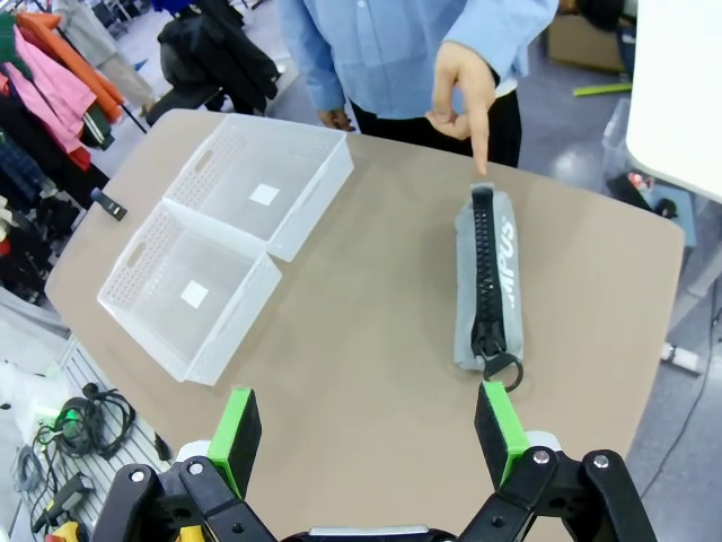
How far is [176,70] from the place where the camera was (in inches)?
84.47

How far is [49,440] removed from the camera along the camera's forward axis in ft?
2.329

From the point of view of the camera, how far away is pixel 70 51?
1.350 metres

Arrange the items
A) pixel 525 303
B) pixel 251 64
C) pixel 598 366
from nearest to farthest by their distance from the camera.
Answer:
pixel 598 366
pixel 525 303
pixel 251 64

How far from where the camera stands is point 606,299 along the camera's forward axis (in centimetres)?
43.6

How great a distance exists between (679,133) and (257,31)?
3462mm

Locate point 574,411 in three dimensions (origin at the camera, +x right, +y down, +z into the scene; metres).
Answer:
(0.235, 0.146, 0.394)

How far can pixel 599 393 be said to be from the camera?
393 millimetres

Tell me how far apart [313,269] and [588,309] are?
37.5 cm

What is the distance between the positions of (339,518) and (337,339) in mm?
226

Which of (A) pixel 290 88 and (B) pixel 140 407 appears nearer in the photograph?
(B) pixel 140 407

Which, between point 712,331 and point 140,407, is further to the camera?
point 712,331

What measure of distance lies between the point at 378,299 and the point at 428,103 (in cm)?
38.1

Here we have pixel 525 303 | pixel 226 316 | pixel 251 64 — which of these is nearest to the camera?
pixel 525 303

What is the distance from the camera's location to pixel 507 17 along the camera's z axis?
404 millimetres

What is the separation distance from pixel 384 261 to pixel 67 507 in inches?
34.23

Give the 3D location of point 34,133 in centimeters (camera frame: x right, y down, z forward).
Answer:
(-149.2, -66.0, 135.3)

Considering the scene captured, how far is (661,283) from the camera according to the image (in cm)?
41.7

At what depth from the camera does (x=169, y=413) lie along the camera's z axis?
21.77 inches

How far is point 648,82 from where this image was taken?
56.4 centimetres

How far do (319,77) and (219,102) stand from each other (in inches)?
83.68

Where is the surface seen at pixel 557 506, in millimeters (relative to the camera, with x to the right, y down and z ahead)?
(54, 63, 92)

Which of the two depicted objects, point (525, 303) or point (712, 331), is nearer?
point (525, 303)
